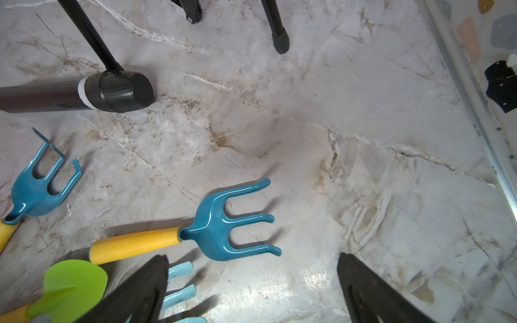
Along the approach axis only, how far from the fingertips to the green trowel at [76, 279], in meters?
About 0.072 m.
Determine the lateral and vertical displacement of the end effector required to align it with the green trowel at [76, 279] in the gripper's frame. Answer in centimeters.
Shift 21.9 cm left and 13.2 cm down.
